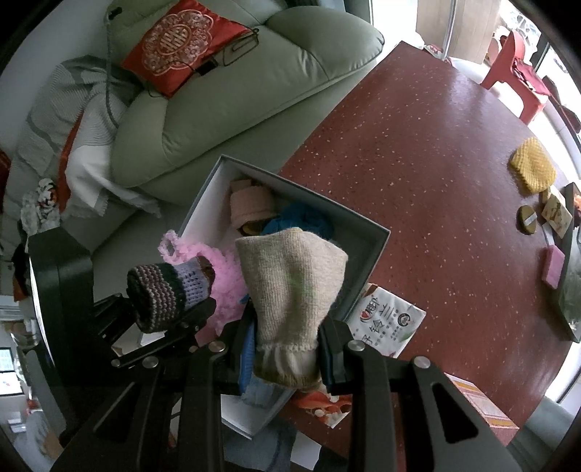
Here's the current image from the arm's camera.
Point (104,163) is it farther from camera than point (386,287)?
Answer:
yep
How far off is point (139,239) from whoever took this picture? (in inches) A rough figure will do. Number only.
Answer:
41
how far is it point (104,163) to point (344,107)
(in inches) A rough figure will do. Number only.
Answer:
32
what depth is point (446,228) at
(in inches) A rough figure will do. Number only.
Answer:
10
Tell me the distance from the viewpoint to point (203,200). (in inches) A rough figure will do. Number only.
Answer:
10
